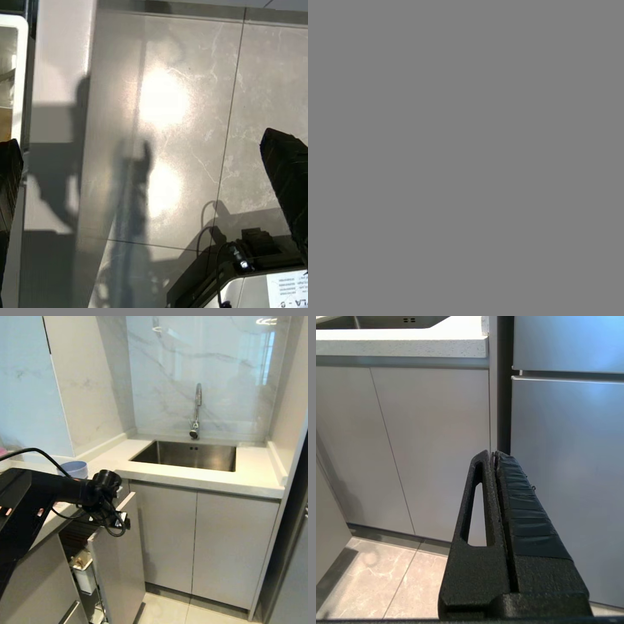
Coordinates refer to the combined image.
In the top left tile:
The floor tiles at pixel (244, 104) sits 83.6cm from the camera.
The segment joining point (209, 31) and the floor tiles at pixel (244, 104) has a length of 19.3cm.
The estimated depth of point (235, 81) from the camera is 82.7cm.
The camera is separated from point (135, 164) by 84.4cm.
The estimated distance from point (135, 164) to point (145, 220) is 15.4cm.
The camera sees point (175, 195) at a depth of 86.2cm.
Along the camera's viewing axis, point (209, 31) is 80.9cm out.
